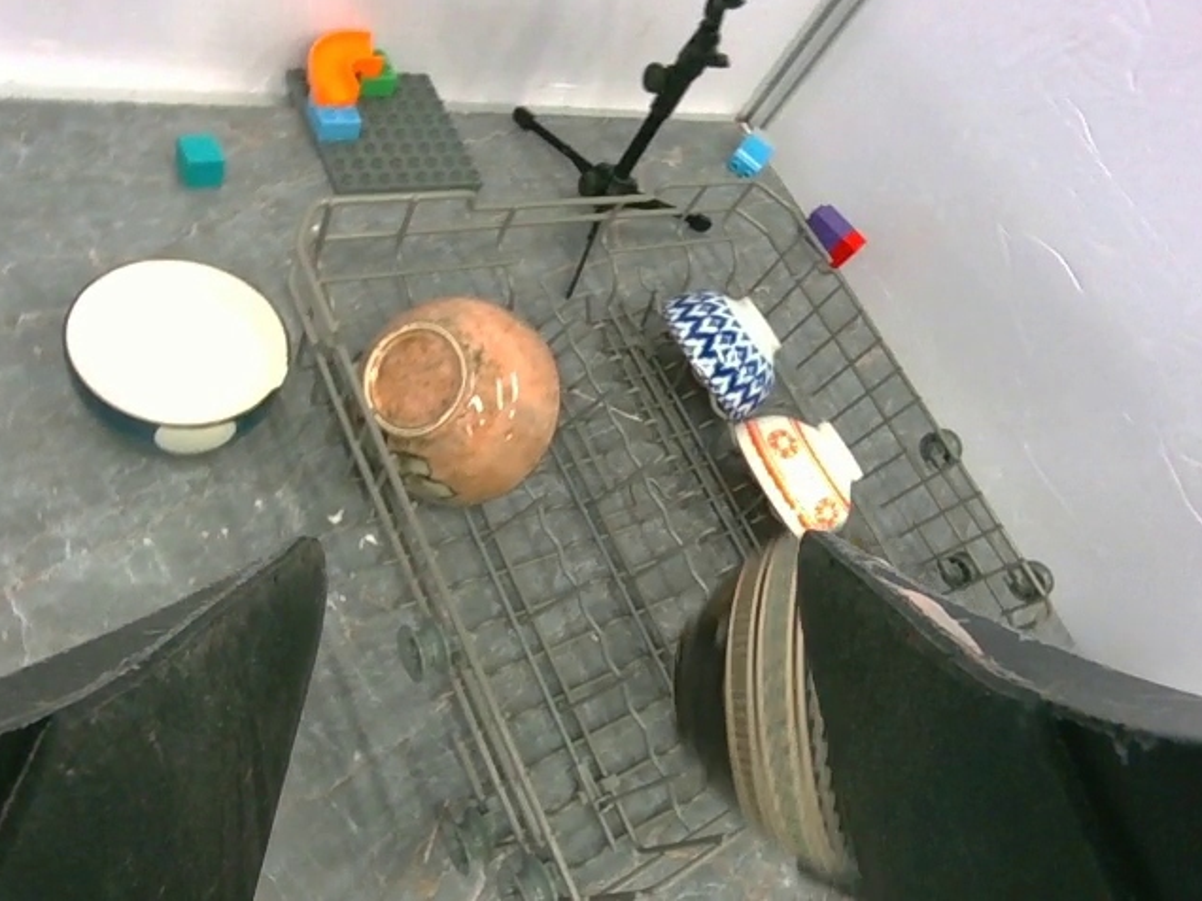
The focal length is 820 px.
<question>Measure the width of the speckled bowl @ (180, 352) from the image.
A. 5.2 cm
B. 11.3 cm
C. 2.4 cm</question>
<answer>B. 11.3 cm</answer>
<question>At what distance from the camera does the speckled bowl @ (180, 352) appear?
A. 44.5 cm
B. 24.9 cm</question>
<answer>A. 44.5 cm</answer>
